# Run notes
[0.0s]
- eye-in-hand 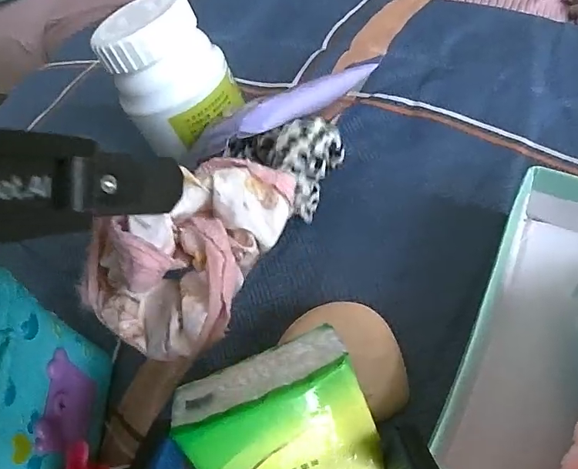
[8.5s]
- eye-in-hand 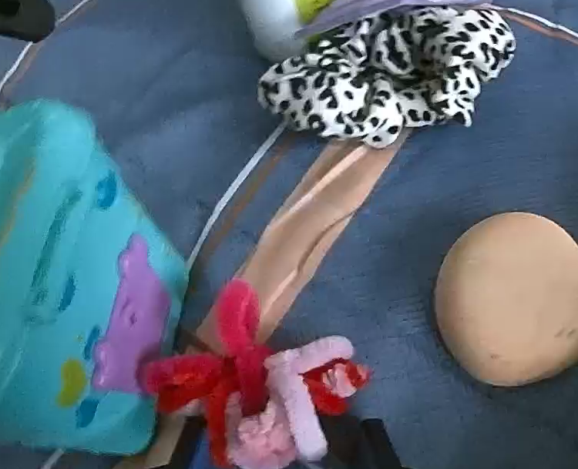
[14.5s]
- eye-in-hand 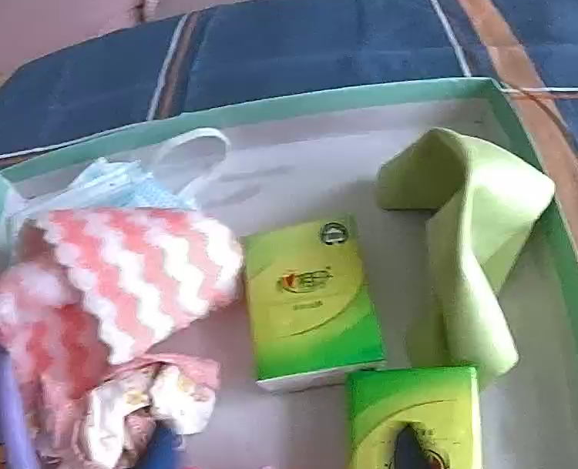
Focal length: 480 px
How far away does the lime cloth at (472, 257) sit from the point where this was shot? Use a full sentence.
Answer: The scene depth at the lime cloth at (472, 257) is 14.0 cm.
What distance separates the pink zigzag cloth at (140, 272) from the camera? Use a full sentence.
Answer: Measured from the camera, the pink zigzag cloth at (140, 272) is 16.3 cm away.
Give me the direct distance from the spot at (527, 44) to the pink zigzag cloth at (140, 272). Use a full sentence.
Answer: The actual distance between the spot at (527, 44) and the pink zigzag cloth at (140, 272) is close to 27.8 cm.
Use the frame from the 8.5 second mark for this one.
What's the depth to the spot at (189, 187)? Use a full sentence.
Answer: The camera's distance to the spot at (189, 187) comes out to 17.6 cm.
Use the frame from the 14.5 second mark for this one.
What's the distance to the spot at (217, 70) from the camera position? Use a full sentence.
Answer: The picture puts the spot at (217, 70) at a depth of 30.5 cm.
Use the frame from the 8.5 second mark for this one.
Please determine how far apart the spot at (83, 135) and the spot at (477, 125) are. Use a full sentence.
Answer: Between the spot at (83, 135) and the spot at (477, 125), the distance is 13.4 cm.
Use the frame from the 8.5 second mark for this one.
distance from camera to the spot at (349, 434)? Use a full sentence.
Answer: The picture puts the spot at (349, 434) at a depth of 11.7 cm.
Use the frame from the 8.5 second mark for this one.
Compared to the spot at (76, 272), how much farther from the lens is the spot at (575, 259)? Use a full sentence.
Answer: The depth of the spot at (575, 259) exceeds that of the spot at (76, 272) by 2.6 cm.
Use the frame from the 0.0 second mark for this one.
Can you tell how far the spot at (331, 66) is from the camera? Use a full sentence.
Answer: The z-distance from the camera to the spot at (331, 66) is 28.3 cm.
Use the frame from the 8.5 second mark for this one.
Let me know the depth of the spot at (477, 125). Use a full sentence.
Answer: The spot at (477, 125) is at a depth of 16.4 cm.
